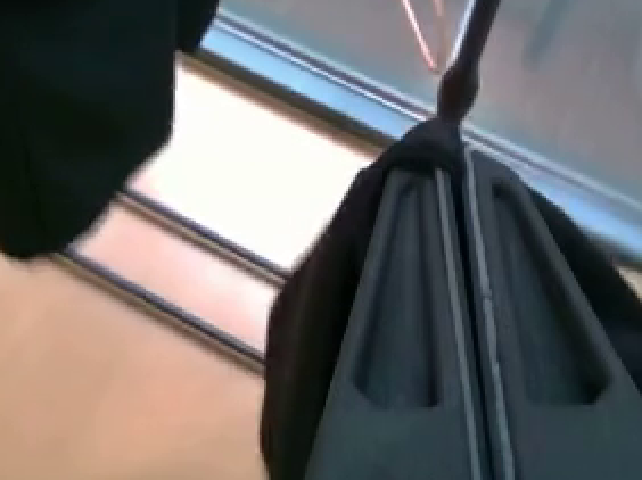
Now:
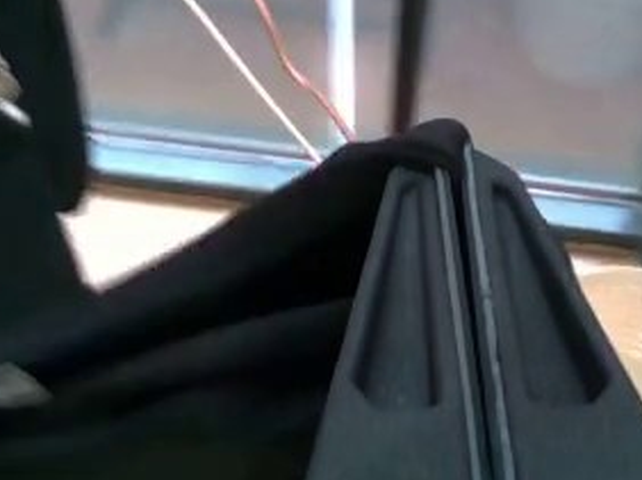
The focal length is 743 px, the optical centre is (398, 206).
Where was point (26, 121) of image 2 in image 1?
out of view
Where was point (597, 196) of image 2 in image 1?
out of view
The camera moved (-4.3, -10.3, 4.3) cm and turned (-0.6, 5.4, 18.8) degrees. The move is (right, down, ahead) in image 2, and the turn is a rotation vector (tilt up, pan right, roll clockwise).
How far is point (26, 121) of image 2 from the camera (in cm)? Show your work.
Same point in image 1: out of view, so can't triangulate
Estimated depth ≈ 58.8 cm
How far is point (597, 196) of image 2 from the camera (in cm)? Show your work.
Same point in image 1: out of view, so can't triangulate
Estimated depth ≈ 143.0 cm
